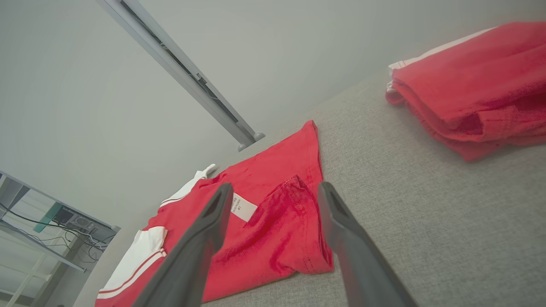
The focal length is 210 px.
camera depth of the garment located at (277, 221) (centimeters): 22.3
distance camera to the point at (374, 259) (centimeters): 6.4
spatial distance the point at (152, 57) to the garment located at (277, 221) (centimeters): 58.1
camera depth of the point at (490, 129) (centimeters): 13.7
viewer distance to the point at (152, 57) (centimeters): 56.8
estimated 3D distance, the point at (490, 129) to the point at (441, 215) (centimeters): 6.8
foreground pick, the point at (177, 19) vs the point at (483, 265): point at (483, 265)
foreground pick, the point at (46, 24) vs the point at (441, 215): point at (441, 215)
